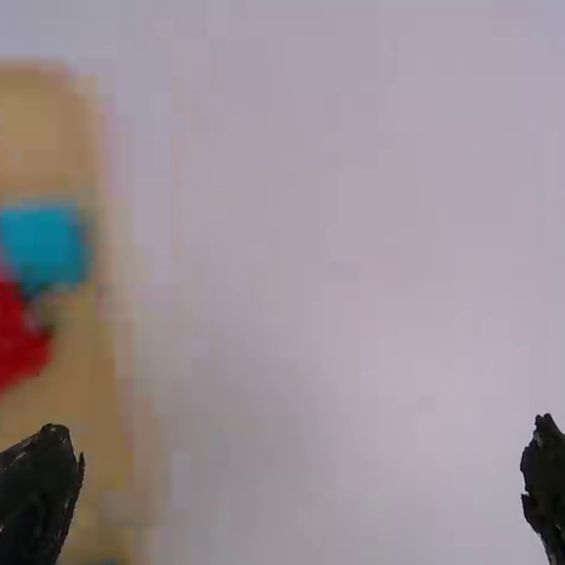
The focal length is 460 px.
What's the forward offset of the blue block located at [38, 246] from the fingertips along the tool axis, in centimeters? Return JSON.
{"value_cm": 12.8}
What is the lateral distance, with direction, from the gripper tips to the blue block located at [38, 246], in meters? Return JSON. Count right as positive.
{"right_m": -0.119}
